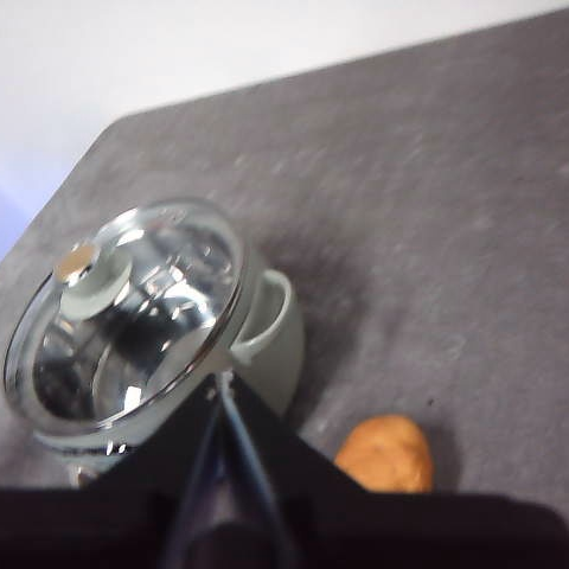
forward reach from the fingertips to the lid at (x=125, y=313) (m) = 0.37
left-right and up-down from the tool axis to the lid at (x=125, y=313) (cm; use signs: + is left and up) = (10, -15)
